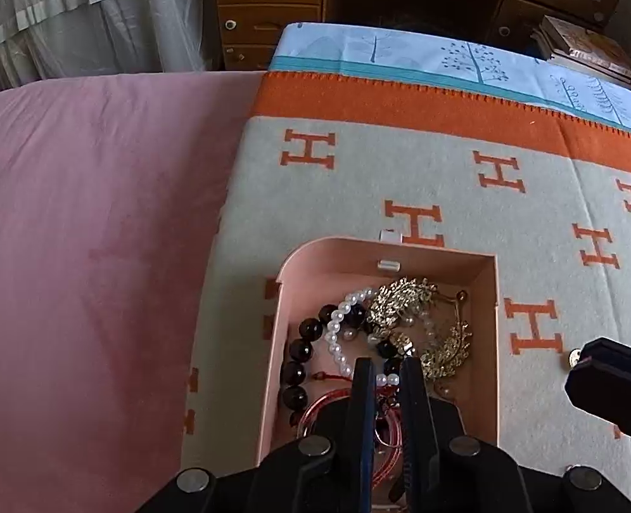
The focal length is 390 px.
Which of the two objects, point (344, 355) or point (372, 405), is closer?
point (372, 405)

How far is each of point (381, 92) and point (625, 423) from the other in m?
0.36

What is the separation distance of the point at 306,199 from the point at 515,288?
0.579 feet

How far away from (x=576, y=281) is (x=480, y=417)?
15.4cm

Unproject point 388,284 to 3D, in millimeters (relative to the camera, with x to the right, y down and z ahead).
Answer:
(49, 19, 260)

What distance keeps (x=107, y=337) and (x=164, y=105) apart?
36.1 cm

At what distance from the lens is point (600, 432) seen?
0.21 meters

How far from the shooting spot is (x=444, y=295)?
0.26m

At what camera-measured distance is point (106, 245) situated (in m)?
0.44

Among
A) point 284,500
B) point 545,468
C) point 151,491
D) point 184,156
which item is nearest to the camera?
point 284,500

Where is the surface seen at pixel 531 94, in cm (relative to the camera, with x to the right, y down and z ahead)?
(24.8, -19.8, 38.4)

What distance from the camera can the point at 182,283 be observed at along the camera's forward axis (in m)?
0.42

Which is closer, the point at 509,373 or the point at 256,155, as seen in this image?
the point at 509,373

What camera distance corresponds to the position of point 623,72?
63.5 cm

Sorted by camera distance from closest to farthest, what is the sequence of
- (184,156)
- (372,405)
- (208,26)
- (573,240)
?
(372,405)
(573,240)
(184,156)
(208,26)

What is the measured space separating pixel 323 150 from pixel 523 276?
19.7 cm

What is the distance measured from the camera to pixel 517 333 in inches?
9.82

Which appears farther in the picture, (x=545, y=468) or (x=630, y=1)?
(x=630, y=1)

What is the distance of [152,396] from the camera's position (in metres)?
0.36

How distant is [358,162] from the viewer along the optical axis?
0.33 metres

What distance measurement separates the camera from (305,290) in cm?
25.5

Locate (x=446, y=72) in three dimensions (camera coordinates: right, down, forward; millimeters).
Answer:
(144, -215, 396)

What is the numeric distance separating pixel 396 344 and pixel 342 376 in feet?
0.12
